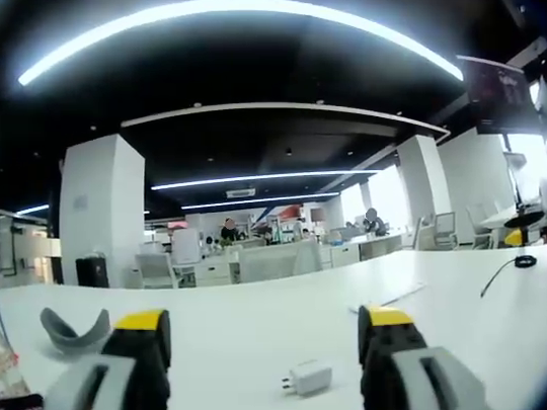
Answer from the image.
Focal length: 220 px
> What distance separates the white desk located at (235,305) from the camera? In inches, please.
Roughly 25.0 in from the viewpoint.
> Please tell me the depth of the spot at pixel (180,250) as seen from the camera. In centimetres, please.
Looks like 225.1 cm.
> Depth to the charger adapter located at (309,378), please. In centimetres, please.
Depth: 19.4 cm.
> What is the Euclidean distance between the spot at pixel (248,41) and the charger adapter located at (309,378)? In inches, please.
Close to 96.7 in.
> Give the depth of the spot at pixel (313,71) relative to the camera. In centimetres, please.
Estimated at 228.1 cm.
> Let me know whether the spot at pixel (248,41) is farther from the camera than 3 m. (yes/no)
No
